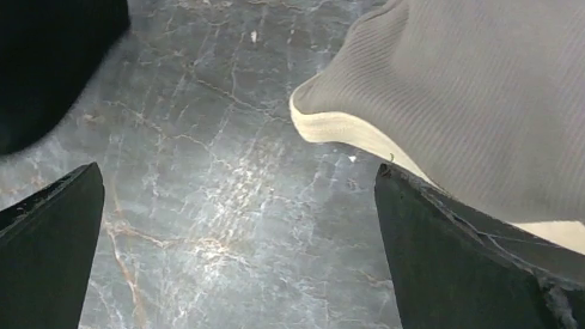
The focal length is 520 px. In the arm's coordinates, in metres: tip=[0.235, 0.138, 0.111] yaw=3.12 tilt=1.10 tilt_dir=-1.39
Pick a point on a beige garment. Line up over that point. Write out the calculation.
Beige garment: at (577, 31)
Spot straight below the gripper: (321, 186)
Error right in the image ≈ 0.097 m
Error up in the image ≈ 0.043 m
Image right, in the arm's axes = (cos(yaw), sin(yaw)) = (cos(3.12), sin(3.12)) = (-1.000, 0.022)
Image up, in the arm's axes = (-sin(yaw), cos(yaw)) = (-0.022, -1.000)
Move = error right · image right + error up · image up = 0.097 · (-1.000, 0.022) + 0.043 · (-0.022, -1.000) = (-0.098, -0.041) m
New position = tip + move = (0.235, 0.138) + (-0.098, -0.041) = (0.137, 0.097) m
Length of the move = √((-0.098)² + (-0.041)²) = 0.106 m
Lined up before moving (within 0.02 m)? 0.106 ≥ 0.02, so no
